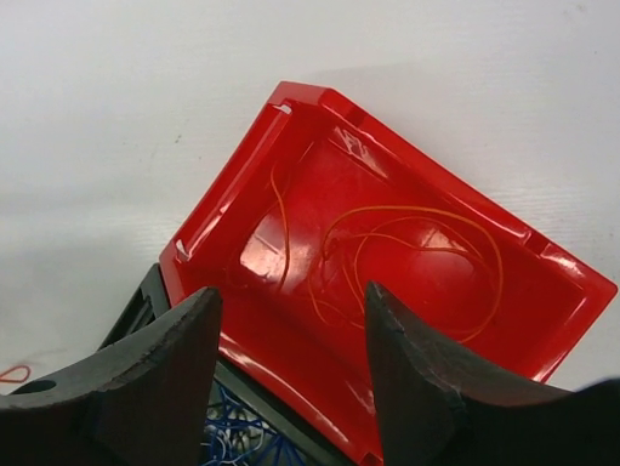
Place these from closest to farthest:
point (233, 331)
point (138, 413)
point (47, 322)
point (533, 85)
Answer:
point (138, 413) < point (233, 331) < point (533, 85) < point (47, 322)

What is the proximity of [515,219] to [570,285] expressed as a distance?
33 millimetres

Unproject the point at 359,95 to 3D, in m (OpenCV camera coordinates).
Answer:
(0.029, -0.081, 0.283)

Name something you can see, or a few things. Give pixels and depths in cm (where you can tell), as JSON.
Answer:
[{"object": "black bin", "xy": [235, 391], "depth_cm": 20.8}, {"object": "red bin", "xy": [547, 305], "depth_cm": 19.2}, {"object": "coiled cable", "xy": [434, 250]}]

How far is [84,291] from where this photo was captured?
1.001ft

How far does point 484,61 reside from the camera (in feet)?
0.894

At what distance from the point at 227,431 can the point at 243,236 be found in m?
0.112

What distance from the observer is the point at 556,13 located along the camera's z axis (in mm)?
267

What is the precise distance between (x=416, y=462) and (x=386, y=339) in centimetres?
3.0

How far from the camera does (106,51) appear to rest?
309 mm

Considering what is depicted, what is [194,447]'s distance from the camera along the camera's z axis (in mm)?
111

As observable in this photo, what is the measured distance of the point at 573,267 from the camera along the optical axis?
0.617 feet

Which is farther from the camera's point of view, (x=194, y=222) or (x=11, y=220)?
(x=11, y=220)

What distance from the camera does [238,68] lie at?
0.295 meters

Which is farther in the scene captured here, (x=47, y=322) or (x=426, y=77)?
(x=47, y=322)

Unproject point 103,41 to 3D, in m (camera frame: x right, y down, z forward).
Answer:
(-0.134, -0.124, 0.310)

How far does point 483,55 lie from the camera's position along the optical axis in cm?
27.3

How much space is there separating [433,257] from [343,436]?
111 millimetres
